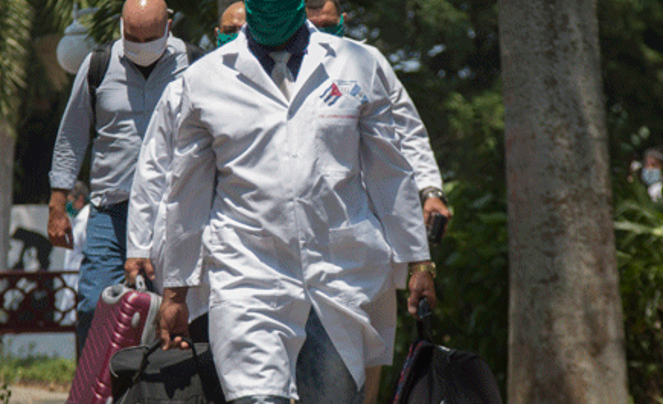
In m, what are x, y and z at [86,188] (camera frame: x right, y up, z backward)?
(-2.44, 0.14, -27.10)

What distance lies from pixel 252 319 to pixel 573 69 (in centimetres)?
717

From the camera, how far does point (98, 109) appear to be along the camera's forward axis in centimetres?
1131

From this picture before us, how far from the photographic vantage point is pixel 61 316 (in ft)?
107

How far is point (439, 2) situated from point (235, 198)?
172 feet

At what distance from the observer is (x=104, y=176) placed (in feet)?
36.6

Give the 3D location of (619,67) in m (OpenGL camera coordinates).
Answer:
(7.10, 3.31, -67.34)

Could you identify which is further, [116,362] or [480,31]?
[480,31]

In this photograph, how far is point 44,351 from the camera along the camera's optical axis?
4138 cm

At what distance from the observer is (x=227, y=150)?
7.72m

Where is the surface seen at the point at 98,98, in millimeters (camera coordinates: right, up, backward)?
(-967, 430, -11314)

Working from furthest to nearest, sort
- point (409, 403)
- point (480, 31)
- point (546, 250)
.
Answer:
point (480, 31) > point (546, 250) > point (409, 403)

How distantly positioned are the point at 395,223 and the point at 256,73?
1.96 ft

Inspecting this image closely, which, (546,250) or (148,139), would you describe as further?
(546,250)

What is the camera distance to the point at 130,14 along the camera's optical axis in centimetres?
1102

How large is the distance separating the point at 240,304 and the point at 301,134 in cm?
57

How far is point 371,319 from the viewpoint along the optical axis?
798 centimetres

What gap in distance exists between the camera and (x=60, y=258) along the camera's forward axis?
48544 mm

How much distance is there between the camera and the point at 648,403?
52.0ft

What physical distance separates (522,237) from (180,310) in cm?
683

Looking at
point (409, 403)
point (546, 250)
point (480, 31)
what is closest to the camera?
point (409, 403)

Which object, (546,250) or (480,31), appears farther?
(480,31)

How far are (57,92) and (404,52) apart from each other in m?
10.9
